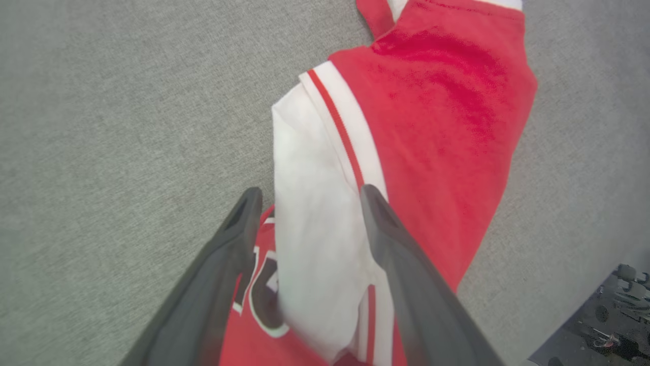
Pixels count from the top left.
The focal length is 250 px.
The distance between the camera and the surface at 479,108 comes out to 12.5 centimeters.
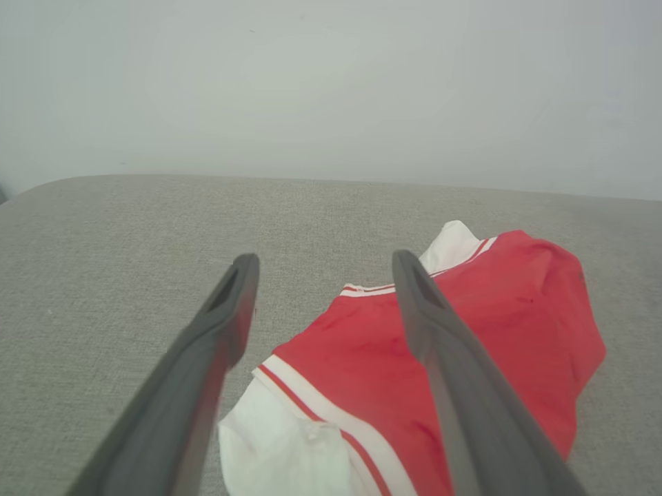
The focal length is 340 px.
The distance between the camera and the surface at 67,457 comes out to 18.1 centimeters.
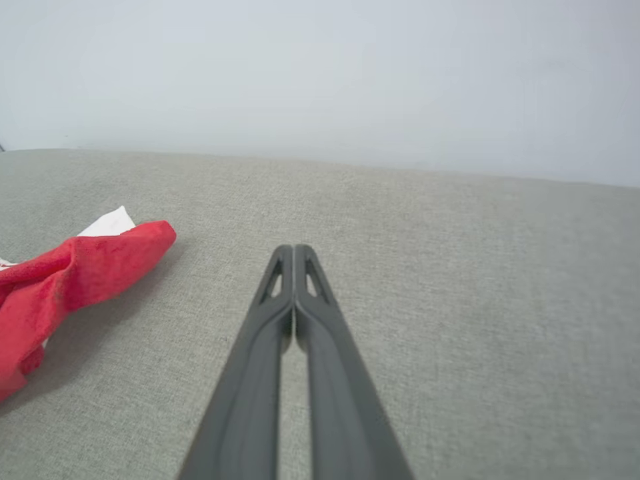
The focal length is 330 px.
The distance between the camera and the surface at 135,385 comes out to 19.2 centimeters.
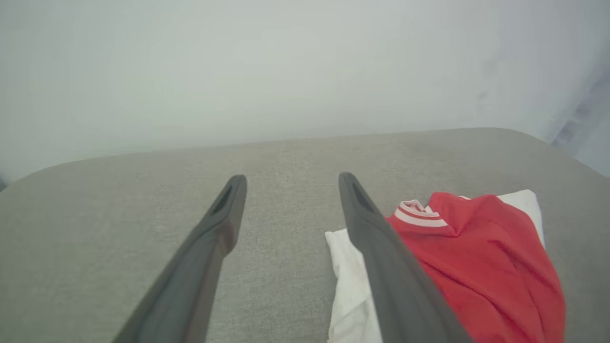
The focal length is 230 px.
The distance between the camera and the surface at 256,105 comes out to 58.4 centimeters.
